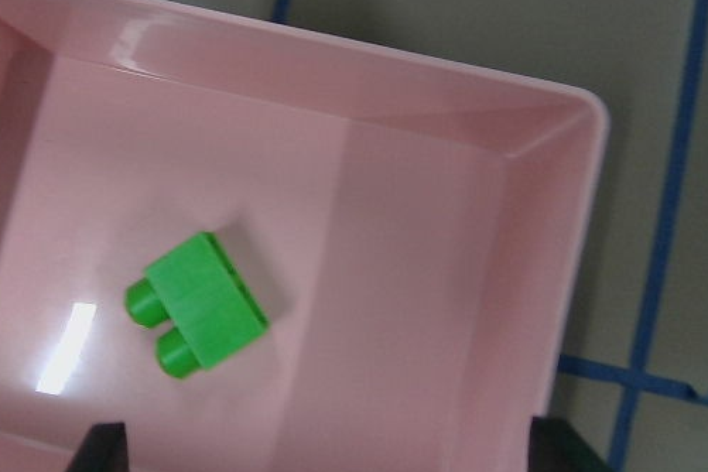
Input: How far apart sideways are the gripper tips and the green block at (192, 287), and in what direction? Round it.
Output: 6 cm left
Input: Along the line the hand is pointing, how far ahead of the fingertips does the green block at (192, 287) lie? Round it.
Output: 18 cm
